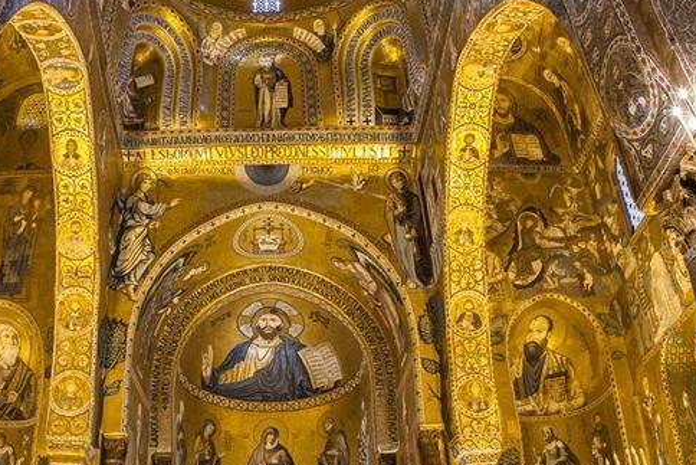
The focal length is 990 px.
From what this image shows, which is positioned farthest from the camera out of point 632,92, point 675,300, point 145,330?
point 145,330

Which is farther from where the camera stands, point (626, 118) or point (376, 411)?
point (376, 411)

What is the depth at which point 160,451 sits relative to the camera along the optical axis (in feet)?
60.1

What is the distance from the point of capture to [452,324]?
17131 mm

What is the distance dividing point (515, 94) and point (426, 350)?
5596 millimetres

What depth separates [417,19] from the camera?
18.7 metres

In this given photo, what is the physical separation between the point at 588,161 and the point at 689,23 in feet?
29.2

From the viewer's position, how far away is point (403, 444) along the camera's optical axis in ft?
59.7

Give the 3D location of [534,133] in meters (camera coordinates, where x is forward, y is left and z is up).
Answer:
(19.56, -3.59, 1.93)

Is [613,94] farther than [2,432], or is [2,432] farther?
[2,432]

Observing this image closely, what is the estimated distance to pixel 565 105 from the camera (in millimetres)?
18764

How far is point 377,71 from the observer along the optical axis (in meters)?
20.0

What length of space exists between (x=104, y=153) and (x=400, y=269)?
5890 mm

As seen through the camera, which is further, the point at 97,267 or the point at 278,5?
the point at 278,5

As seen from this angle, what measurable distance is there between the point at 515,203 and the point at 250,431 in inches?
272

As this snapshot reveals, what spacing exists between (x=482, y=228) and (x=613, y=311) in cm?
272

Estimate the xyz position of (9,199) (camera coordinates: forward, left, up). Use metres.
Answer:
(18.58, 6.53, 0.64)

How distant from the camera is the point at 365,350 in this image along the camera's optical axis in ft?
64.6

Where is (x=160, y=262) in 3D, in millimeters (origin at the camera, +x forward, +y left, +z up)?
(18400, 3558, -572)

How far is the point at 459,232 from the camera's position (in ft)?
56.0

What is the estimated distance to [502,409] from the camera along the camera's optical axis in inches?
676

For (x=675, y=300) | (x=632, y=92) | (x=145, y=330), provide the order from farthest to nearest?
1. (x=145, y=330)
2. (x=675, y=300)
3. (x=632, y=92)

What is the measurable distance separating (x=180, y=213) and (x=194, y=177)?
2.64ft
